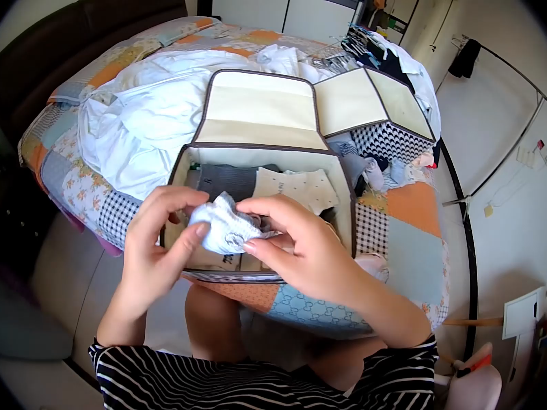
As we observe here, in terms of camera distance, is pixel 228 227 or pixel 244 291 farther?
pixel 244 291

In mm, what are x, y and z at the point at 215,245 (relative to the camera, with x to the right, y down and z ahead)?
(-54, 38, 191)

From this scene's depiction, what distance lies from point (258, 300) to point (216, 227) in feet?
0.803

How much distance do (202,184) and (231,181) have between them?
0.050 meters

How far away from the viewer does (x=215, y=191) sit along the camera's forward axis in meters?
0.309

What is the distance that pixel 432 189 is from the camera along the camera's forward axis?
0.579 meters

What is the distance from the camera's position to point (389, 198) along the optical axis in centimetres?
51.8

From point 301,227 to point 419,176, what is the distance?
0.633 metres

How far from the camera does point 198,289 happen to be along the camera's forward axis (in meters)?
0.401

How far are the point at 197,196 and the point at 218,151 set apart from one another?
0.561ft

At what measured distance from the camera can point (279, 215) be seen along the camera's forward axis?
182 millimetres

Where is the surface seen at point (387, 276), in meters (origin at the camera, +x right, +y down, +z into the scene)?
(0.221, 0.139, 0.345)

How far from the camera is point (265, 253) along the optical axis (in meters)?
0.185

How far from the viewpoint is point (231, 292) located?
371mm

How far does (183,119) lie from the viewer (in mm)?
363

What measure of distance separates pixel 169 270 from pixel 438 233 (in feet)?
2.194

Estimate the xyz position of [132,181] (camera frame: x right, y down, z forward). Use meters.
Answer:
(-0.308, -0.050, 0.383)

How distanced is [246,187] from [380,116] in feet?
1.181

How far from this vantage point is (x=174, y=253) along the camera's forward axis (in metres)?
0.168
